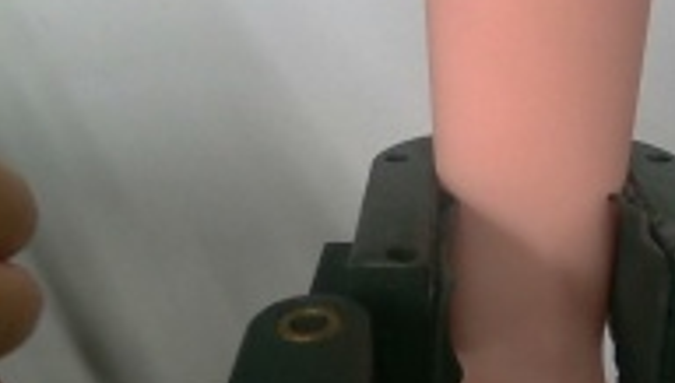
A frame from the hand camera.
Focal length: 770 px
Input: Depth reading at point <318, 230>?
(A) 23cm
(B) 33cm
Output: (A)
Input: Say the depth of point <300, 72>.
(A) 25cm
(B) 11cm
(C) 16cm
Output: (A)
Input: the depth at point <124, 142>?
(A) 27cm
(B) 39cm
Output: (A)
